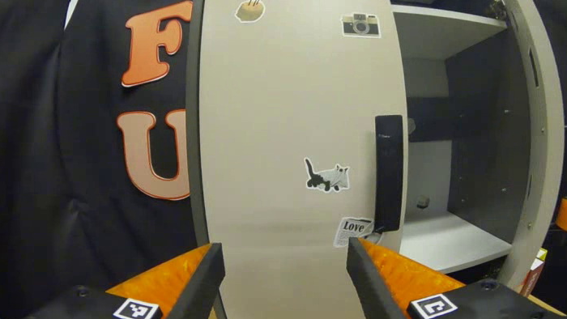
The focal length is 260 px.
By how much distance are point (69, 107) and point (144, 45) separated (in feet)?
1.172

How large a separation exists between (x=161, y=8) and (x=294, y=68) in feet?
2.306

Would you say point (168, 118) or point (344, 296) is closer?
point (344, 296)

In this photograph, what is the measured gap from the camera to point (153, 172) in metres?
0.728

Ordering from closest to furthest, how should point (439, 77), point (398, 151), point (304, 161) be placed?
point (398, 151) → point (304, 161) → point (439, 77)

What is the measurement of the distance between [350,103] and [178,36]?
2.129 feet

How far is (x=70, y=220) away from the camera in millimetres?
634

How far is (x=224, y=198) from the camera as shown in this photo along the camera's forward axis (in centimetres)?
31.7

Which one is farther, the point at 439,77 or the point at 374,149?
the point at 439,77

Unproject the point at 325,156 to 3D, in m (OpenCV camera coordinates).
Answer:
(0.048, -0.003, 0.297)

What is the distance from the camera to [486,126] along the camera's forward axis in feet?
1.285

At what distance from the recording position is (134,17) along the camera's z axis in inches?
25.47

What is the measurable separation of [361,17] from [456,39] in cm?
23.8

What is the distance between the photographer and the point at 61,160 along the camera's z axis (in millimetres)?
626

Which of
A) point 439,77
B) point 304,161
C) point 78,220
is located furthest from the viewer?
point 78,220

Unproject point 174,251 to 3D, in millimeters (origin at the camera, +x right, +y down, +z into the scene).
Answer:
(-362, 364, 775)

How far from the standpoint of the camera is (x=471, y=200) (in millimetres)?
465

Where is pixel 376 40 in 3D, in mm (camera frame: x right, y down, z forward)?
(113, -158, 265)

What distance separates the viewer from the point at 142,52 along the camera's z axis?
66.5 cm

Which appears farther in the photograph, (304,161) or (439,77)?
(439,77)

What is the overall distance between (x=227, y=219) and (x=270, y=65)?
0.226 metres

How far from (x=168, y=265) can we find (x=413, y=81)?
598mm

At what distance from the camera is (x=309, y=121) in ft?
0.960
